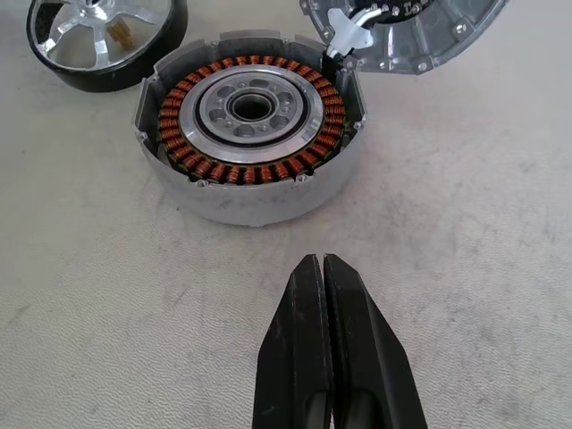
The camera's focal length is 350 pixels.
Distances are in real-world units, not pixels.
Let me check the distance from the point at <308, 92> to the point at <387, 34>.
3.1 cm.

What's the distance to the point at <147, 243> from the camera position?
11.5 cm.

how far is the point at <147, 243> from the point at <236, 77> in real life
6.7 cm.

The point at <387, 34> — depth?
10.6 cm.

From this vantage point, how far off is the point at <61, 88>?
15.1 cm.

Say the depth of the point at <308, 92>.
12.2 cm.

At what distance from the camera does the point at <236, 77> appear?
12.8 cm.

